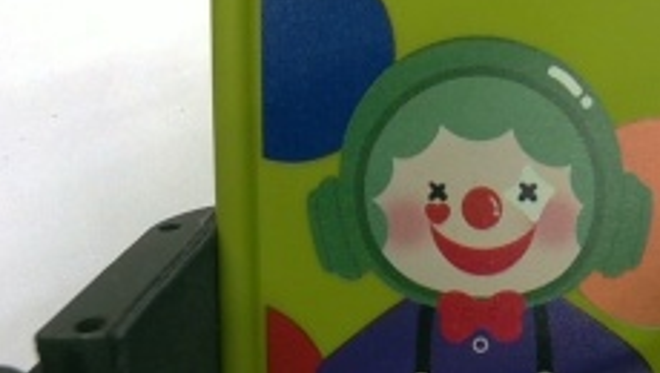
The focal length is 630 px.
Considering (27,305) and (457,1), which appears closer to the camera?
(457,1)

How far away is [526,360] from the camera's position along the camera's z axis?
0.082m

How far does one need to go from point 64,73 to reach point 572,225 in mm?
193

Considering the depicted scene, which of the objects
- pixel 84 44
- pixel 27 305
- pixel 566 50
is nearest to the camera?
pixel 566 50

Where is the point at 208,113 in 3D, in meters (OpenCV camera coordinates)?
(-0.039, -0.024, 0.214)

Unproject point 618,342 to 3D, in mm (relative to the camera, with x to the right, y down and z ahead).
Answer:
(40, 22, 80)

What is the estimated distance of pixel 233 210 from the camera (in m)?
0.086

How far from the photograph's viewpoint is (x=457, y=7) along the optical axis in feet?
0.256

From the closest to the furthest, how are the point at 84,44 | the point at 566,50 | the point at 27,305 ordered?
the point at 566,50 → the point at 27,305 → the point at 84,44

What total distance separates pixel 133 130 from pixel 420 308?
0.491 ft

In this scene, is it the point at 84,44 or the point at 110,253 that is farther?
the point at 84,44

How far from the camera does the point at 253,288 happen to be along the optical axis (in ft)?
0.294

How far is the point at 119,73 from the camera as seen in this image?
224 millimetres

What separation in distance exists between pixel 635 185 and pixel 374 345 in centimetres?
4.2

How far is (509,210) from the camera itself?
0.259ft

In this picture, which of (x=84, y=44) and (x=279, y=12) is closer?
(x=279, y=12)

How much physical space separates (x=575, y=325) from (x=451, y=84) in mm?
37

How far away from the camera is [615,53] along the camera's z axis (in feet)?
0.251

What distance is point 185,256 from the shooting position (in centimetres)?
8.2

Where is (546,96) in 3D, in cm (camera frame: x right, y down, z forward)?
(2.8, -1.2, 7.7)

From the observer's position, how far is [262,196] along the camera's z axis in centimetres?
8.6

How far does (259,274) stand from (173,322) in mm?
16
